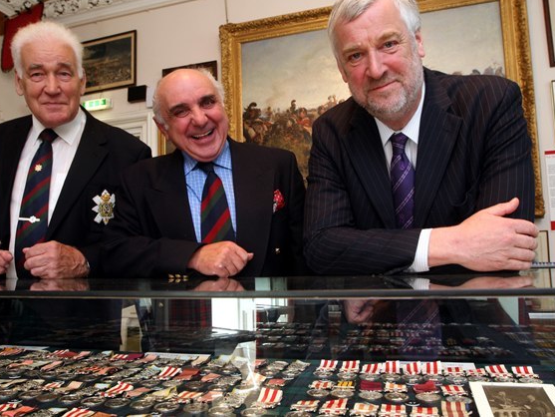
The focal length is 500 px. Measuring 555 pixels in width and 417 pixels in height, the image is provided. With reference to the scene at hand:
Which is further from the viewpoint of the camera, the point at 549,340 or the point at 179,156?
the point at 179,156

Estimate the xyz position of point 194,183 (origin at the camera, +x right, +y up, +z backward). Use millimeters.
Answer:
(-367, 113, -2205)

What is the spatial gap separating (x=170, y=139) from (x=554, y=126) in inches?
150

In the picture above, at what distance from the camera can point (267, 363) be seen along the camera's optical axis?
3.51ft

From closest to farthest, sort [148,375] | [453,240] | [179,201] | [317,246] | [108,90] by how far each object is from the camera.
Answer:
[148,375] → [453,240] → [317,246] → [179,201] → [108,90]

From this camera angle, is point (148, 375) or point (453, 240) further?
point (453, 240)

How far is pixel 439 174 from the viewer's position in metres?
1.75

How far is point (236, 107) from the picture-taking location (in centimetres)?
547

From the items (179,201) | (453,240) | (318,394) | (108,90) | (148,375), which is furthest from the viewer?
(108,90)

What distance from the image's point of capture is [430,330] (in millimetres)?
1008

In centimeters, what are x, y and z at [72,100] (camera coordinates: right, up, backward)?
(-97, 51, -233)

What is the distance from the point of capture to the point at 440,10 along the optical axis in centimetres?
490

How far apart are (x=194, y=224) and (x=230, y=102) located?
361cm

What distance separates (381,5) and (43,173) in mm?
1611

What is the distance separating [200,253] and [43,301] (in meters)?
0.66

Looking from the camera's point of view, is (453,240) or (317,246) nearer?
(453,240)

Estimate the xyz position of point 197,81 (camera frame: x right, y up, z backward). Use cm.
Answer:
(-35, 56, -219)

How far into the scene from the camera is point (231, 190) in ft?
7.13

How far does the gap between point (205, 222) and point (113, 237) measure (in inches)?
15.7

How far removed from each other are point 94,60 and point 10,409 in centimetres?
609

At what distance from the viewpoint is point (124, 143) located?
2.43 metres

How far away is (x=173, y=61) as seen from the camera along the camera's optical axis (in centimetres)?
588

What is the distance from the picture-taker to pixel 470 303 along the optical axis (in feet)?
2.88
